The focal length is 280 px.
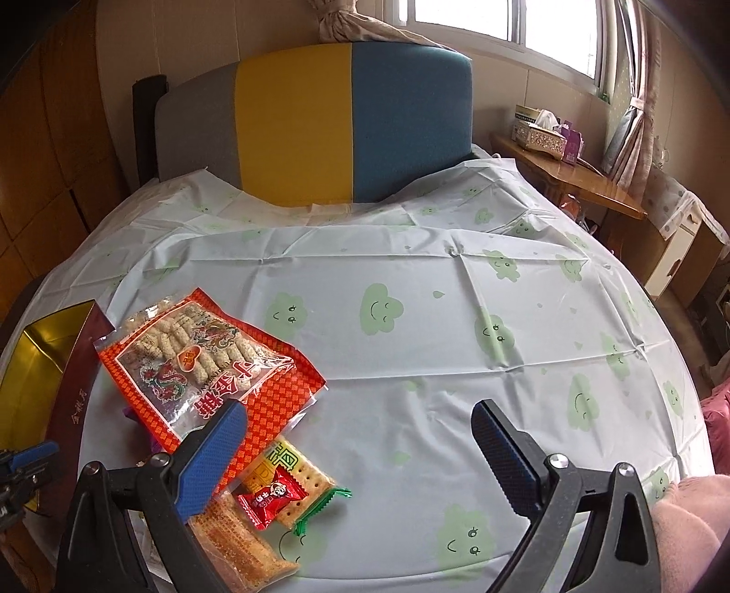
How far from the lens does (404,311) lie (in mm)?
287

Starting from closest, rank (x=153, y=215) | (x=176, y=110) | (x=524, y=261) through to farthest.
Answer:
1. (x=524, y=261)
2. (x=153, y=215)
3. (x=176, y=110)

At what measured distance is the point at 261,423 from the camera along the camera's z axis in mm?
183

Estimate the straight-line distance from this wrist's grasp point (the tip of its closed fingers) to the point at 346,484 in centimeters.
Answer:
9.9

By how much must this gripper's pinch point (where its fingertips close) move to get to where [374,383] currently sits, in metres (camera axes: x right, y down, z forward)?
(0.013, 0.019, 0.106)

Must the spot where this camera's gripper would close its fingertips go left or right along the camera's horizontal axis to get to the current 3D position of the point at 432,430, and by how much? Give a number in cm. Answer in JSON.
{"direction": "right", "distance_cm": 5.8}

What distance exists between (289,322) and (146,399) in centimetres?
16.0

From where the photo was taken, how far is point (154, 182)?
29.54 inches

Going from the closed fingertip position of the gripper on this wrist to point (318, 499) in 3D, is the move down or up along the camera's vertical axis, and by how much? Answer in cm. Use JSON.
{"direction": "down", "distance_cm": 8.3}

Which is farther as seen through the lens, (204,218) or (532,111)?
(532,111)

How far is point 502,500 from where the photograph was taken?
16.1 centimetres

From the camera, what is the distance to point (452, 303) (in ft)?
0.964

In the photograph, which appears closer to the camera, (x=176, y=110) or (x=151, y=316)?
(x=151, y=316)

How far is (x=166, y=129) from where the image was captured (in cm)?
65.3

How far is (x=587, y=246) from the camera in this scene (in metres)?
0.384

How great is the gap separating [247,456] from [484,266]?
0.332 meters

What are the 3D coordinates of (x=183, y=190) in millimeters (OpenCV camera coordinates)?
(-487, -356, 607)

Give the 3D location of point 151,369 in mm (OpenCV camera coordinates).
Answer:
(-183, 45, 196)

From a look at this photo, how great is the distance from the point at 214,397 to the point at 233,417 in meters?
0.116

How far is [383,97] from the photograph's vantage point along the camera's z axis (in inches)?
24.76

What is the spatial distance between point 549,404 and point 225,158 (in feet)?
3.350

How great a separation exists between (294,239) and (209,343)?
0.656 ft

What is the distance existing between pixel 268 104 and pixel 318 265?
0.700 meters

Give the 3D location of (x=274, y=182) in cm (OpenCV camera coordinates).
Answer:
(-27.1, -43.9, 79.9)

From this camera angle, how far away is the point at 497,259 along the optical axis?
34.1 centimetres

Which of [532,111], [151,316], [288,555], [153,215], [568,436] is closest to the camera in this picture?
[288,555]

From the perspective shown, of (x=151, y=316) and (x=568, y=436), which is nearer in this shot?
(x=568, y=436)
